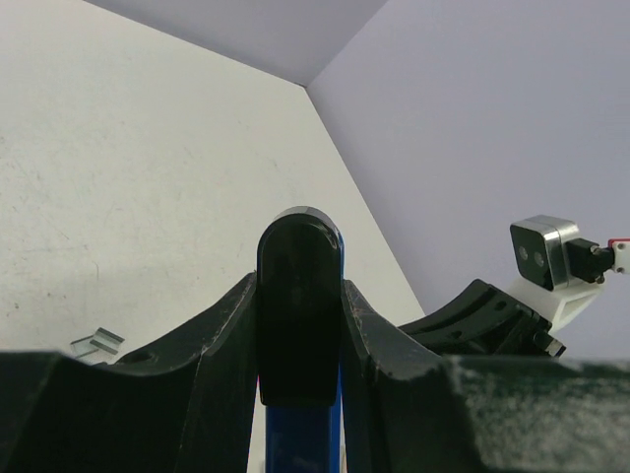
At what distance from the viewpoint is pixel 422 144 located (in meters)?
0.773

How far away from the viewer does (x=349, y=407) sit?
9.8 centimetres

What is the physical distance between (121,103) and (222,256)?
9.10 inches

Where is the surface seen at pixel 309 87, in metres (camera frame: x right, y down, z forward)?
(-0.008, -0.370, 0.932)

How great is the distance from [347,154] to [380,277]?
31.9cm

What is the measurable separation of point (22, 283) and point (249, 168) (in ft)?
1.148

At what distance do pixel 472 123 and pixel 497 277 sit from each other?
28.8 centimetres

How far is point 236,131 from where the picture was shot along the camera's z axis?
624 mm

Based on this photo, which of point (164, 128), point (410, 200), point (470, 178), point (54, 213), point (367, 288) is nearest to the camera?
point (54, 213)

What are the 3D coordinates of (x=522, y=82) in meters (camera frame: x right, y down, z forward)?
(0.361, -0.273, 0.661)

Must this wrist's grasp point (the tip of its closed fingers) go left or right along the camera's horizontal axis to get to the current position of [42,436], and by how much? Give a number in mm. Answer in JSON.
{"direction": "left", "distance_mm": 21}

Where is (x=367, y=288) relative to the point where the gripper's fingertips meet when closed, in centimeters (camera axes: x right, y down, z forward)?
(9.7, 6.3, 50.5)

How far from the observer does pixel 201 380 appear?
0.241 feet

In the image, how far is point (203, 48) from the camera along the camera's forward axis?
2.231 feet

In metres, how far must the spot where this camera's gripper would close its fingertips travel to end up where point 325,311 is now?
0.026

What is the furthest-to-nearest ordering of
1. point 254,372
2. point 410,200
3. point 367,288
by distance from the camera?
point 410,200 > point 367,288 > point 254,372

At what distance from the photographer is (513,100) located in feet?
2.201

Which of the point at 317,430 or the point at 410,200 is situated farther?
the point at 410,200

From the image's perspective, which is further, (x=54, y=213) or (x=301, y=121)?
(x=301, y=121)

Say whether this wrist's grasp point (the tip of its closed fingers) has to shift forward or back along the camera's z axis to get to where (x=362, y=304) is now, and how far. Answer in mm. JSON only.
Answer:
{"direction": "back", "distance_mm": 38}

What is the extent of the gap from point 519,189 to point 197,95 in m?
0.564

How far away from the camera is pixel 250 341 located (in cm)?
12.2

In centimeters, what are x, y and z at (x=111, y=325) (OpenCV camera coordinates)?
(-17.8, 7.5, 33.9)

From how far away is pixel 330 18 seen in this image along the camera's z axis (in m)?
0.769

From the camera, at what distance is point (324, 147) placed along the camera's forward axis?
2.674ft

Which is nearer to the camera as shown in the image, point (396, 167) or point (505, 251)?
point (505, 251)

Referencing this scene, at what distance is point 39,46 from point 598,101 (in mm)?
777
